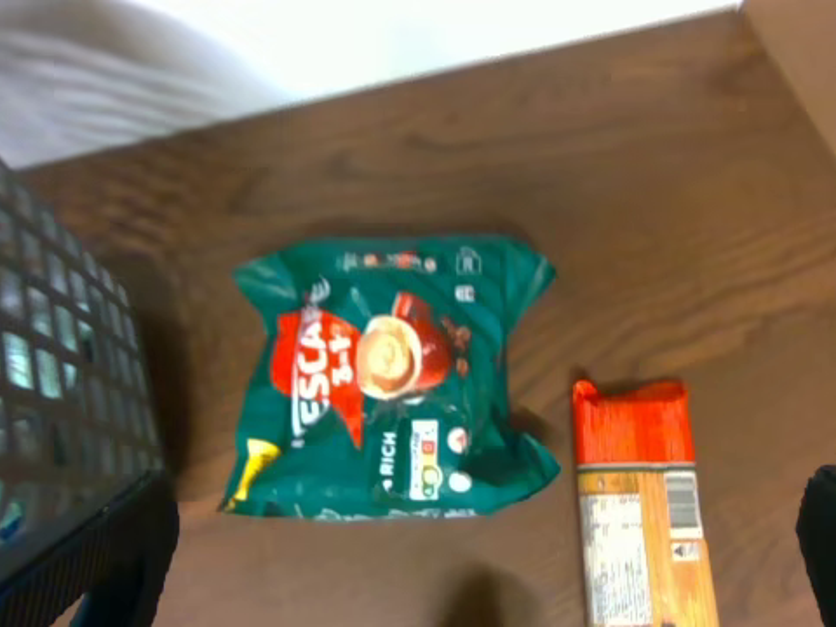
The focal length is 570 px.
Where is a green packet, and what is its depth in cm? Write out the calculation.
Position in the image: (378, 438)
Edges: (385, 239), (391, 516)
Size in the image = √((391 − 385)² + (516 − 239)²) = 277 px
True size ≈ 18.6 cm
Distance = focal length × true size ÷ size in the image = 570 × 18.6 ÷ 277 = 38.3 cm
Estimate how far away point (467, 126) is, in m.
0.54
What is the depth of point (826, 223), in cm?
51.7
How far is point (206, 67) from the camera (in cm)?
47.3
